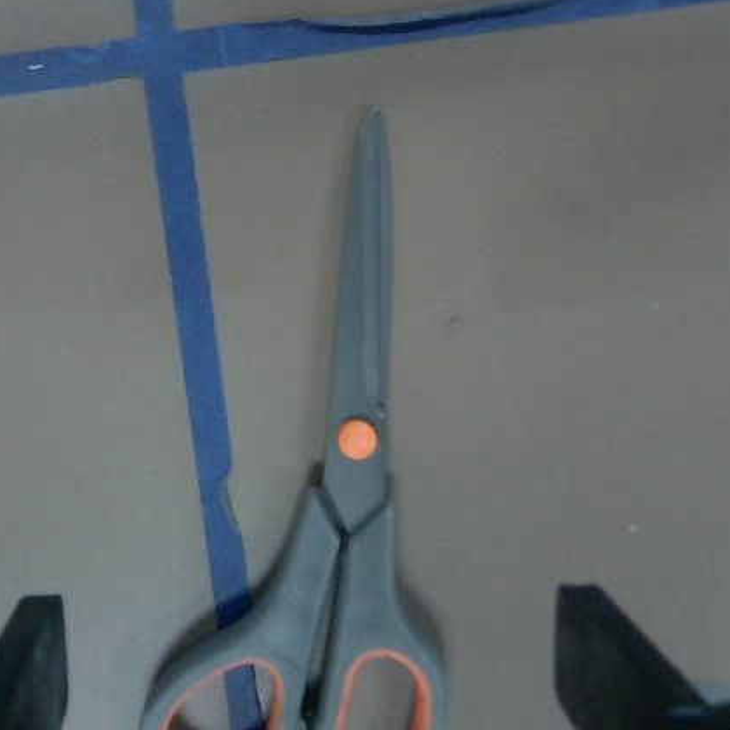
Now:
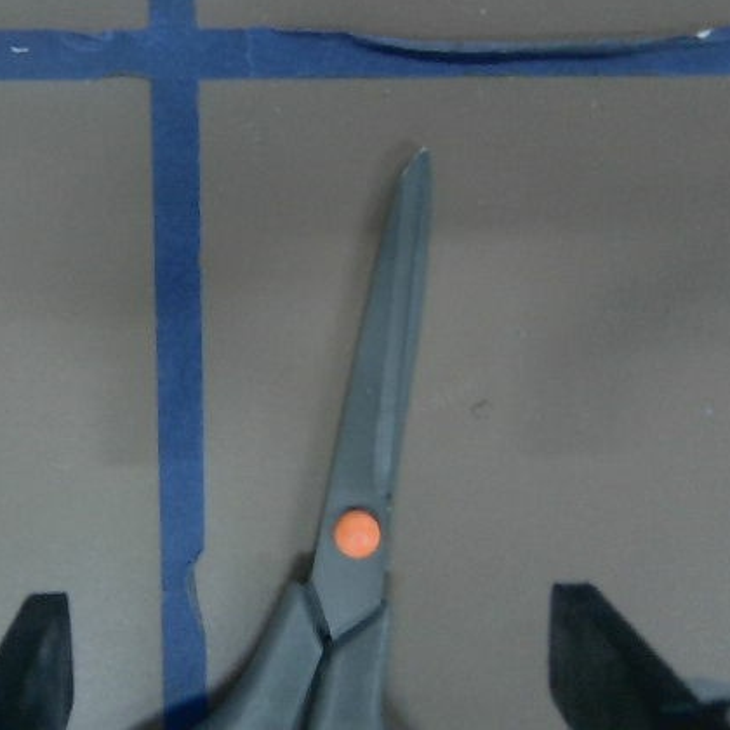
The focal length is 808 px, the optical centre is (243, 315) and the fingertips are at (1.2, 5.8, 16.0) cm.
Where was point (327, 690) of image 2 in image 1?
[347, 574]
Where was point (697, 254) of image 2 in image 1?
[625, 170]
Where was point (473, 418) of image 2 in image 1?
[447, 332]
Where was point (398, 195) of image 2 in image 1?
[360, 149]
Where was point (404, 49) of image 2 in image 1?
[349, 27]
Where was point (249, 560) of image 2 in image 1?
[272, 470]
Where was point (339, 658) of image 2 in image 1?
[354, 547]
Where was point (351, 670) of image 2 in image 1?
[366, 556]
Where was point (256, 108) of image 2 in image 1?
[233, 91]
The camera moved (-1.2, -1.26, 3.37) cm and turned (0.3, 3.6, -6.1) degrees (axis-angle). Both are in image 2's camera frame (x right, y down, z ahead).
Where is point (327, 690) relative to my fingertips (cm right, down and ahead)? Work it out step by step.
In image 1: (347, 574)
Lens distortion: small
Without the rotation = (347, 574) rotated by (-0.3, -3.6, 6.1) degrees = (268, 584)
Disparity in y = 584 - 690 = -106 px
Pixels from centre = 584 - 315 = 269 px
Depth = (focal length · move down - pixels from centre · move ahead) / disparity = (808 · (-1.26) - 269 · 3.37) / (-106) = (-1018.08 - 906.53) / (-106) = -1924.61 / (-106) = 18.2 cm
Right of the camera = (x - centre x) · depth / focal length = (327 - 243) · 18.2 / 808 = 1.9 cm
Down from the camera = (y - centre y) · depth / focal length = (690 - 315) · 18.2 / 808 = 8.4 cm
From the fingertips = (right, down, depth) - fingertips = (1.9, 8.4, 18.2) - (1.2, 5.8, 16.0) = (0.7, 2.6, 2.2) cm
Between the fingers? no
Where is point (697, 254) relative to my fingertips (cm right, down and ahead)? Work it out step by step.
In image 1: (625, 170)
Lens distortion: small
Without the rotation = (625, 170) rotated by (-0.3, -3.6, 6.1) degrees = (577, 216)
Disparity in x = 577 - 697 = -120 px
Pixels from centre = 577 - 243 = 334 px
Depth = (focal length · move right - pixels from centre · move ahead) / disparity = (808 · (-1.2) - 334 · 3.37) / (-120) = (-969.6 - 1125.58) / (-120) = -2095.18 / (-120) = 17.5 cm
Right of the camera = (x - centre x) · depth / focal length = (697 - 243) · 17.5 / 808 = 9.8 cm
Down from the camera = (y - centre y) · depth / focal length = (254 - 315) · 17.5 / 808 = -1.3 cm
From the fingertips = (right, down, depth) - fingertips = (9.8, -1.3, 17.5) - (1.2, 5.8, 16.0) = (8.6, -7.1, 1.5) cm
Between the fingers? no
